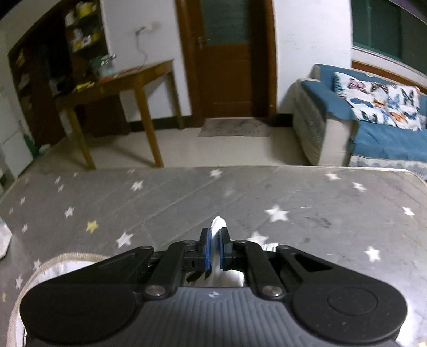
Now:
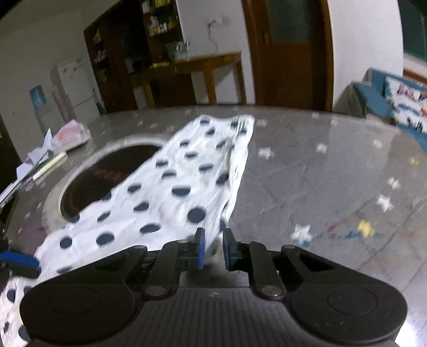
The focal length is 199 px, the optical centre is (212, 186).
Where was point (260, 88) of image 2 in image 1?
[196, 98]
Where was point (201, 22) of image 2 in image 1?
[128, 30]
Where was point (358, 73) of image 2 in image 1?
[303, 70]
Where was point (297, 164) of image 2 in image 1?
hidden
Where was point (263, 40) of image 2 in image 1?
[197, 44]
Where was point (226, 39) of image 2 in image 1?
[156, 47]
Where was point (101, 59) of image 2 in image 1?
[25, 84]
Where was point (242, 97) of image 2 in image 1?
[177, 111]
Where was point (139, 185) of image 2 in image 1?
out of view
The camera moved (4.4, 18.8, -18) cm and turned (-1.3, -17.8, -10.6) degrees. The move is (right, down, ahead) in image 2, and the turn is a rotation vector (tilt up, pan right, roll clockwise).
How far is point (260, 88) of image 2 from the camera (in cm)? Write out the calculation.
In image 1: (196, 98)
Lens distortion: too large to triangulate
Estimated depth ≈ 195.3 cm
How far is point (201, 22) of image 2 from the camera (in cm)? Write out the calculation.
In image 1: (128, 30)
Lens distortion: too large to triangulate
Estimated depth ≈ 168.0 cm
